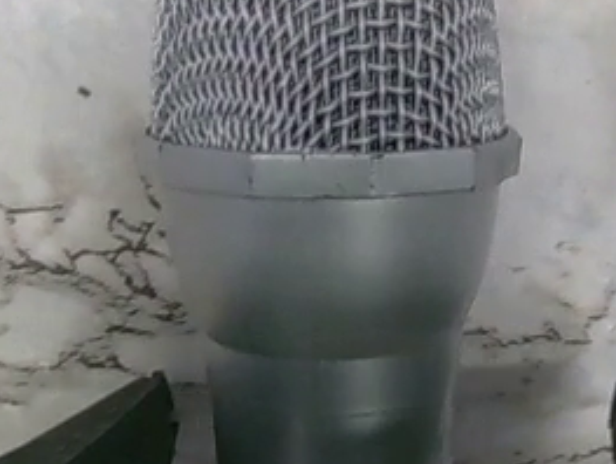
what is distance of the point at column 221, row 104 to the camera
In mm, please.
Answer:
It's 108 mm away.
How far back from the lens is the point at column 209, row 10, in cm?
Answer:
I'd estimate 10.9 cm.
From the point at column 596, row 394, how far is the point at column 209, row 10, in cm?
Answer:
Straight line: 9.6 cm.
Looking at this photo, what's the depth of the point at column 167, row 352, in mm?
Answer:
Its depth is about 155 mm.
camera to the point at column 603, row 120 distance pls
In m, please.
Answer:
I'd estimate 0.149 m.
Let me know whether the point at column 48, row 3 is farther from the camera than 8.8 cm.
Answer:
yes
